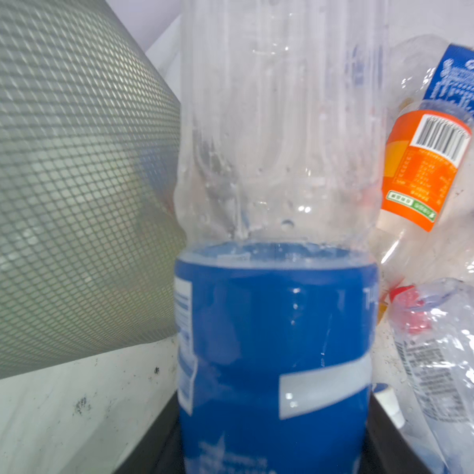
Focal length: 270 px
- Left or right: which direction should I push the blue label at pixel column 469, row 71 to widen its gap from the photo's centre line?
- right
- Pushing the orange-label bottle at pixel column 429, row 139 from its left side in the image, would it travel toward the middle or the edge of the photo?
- the edge
